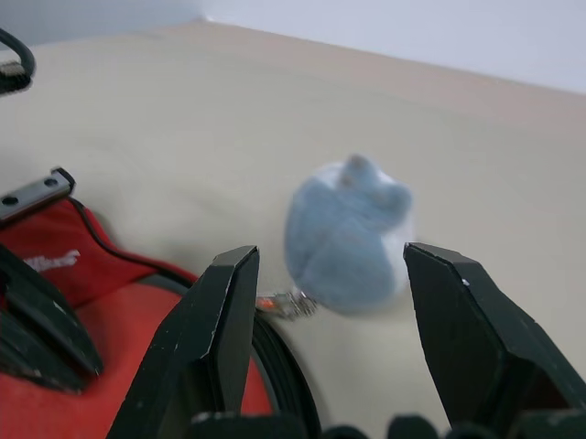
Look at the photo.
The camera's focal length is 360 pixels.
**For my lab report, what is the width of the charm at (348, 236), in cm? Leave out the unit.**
6.4

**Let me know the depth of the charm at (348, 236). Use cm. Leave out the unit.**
17.1

